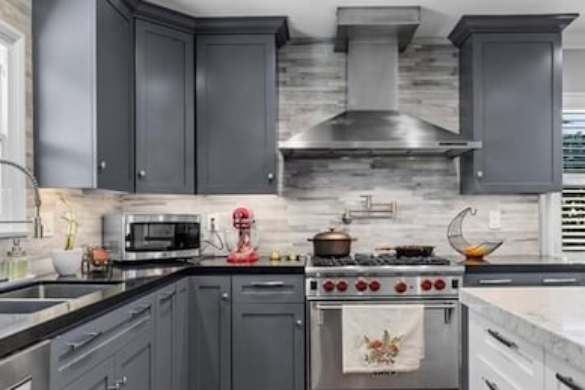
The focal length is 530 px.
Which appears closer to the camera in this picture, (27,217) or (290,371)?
(27,217)

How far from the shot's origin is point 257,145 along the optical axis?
3593 millimetres

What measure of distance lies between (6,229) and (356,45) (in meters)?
2.53

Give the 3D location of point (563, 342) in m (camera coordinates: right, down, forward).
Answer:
(0.58, 0.32, 1.10)

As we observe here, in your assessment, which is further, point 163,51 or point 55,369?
point 163,51

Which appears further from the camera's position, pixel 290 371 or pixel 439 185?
pixel 439 185

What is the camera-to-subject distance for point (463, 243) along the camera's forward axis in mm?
3777

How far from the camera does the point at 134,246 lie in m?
3.20

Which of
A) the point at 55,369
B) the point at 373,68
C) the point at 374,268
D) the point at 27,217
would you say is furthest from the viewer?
the point at 373,68

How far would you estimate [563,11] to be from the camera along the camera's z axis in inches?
136

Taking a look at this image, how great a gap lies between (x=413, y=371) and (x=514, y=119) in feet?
5.99

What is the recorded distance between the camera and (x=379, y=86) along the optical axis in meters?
3.81

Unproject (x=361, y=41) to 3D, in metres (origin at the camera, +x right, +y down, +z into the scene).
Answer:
(0.49, -1.08, 3.78)

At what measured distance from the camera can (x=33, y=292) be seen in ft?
7.38

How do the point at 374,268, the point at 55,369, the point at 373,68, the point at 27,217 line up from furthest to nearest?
the point at 373,68
the point at 374,268
the point at 27,217
the point at 55,369

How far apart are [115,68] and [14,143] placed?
72 centimetres

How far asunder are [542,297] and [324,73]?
2.67 metres

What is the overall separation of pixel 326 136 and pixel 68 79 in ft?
5.08

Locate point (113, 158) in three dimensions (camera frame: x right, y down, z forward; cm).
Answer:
(-100, -20, 301)

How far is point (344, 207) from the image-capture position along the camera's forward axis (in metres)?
3.90

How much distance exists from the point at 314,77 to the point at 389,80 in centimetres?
56

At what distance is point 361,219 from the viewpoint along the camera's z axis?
3899mm

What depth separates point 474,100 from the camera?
362 cm
